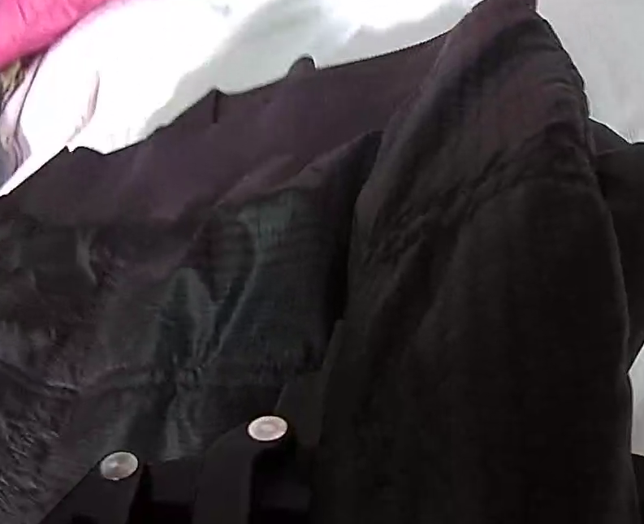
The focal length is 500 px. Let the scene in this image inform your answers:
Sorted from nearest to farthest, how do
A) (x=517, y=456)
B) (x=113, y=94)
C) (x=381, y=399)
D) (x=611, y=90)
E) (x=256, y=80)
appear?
(x=517, y=456) < (x=381, y=399) < (x=611, y=90) < (x=256, y=80) < (x=113, y=94)

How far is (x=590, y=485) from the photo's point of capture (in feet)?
0.217

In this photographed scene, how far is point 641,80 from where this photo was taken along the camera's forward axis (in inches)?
8.15

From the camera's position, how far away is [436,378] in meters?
0.094

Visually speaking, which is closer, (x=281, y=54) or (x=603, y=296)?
(x=603, y=296)

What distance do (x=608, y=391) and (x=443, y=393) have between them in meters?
0.031

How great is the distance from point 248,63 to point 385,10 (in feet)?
0.444

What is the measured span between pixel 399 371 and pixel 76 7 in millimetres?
662

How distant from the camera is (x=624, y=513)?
0.060 meters

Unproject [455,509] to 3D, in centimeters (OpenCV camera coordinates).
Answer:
(2.0, 4.2, 7.4)

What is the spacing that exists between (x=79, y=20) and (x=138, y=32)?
13.9 cm

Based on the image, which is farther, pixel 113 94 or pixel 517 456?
pixel 113 94

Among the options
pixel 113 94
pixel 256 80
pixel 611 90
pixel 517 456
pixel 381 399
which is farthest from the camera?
pixel 113 94

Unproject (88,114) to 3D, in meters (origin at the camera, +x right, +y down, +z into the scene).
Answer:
(-0.327, -0.188, 0.612)

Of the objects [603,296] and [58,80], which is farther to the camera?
[58,80]

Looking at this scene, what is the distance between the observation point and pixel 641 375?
15.3 centimetres

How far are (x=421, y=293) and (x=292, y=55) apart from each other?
322mm

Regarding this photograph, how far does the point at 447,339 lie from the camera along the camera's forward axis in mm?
98

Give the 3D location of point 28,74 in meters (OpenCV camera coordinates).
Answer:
(-0.483, -0.273, 0.657)

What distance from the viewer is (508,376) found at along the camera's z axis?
0.283 feet

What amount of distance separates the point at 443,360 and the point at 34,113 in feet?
2.579

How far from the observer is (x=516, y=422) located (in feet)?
0.262

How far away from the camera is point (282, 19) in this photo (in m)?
0.429
